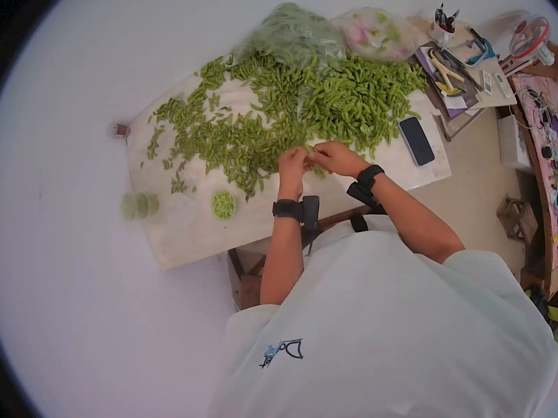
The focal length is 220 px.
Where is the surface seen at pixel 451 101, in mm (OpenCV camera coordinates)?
(597, -402, 507)

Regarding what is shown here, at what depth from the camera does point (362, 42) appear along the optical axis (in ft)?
1.798

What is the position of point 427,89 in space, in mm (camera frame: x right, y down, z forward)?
(510, -441, 538)

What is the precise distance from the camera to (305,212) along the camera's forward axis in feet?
1.440

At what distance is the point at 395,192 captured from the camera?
1.156ft

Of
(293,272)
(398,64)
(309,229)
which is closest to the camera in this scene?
(293,272)

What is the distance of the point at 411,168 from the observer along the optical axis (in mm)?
575

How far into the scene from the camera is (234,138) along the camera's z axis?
668 mm

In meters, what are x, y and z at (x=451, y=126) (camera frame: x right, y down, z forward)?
(1.230, -0.635, 1.104)

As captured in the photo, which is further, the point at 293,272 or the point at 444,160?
the point at 444,160

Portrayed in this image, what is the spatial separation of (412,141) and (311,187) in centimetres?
38.6

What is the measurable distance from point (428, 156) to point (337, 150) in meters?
0.368

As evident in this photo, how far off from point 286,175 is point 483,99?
0.869 meters

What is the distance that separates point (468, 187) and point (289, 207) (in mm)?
1568

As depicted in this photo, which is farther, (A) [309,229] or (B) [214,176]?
(B) [214,176]

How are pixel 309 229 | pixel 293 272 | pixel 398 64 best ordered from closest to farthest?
1. pixel 293 272
2. pixel 309 229
3. pixel 398 64

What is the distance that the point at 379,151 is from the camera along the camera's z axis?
59.2 cm

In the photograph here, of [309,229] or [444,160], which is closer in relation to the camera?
[309,229]

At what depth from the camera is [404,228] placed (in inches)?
13.65

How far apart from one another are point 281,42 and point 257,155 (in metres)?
0.382

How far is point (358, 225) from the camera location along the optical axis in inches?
16.70

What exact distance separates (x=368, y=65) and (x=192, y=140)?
647 mm

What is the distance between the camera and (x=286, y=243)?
1.352 feet
